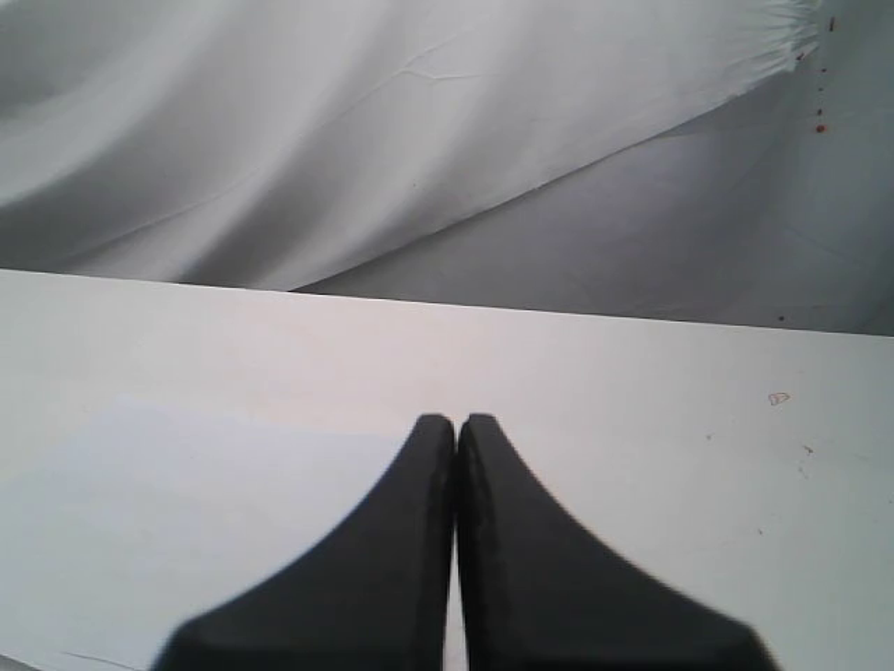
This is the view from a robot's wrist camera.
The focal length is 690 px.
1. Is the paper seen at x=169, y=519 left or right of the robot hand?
left
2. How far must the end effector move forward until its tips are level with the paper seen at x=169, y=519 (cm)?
27.6 cm
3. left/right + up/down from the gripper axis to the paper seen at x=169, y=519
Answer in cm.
left: 17.8 cm, then down: 21.3 cm
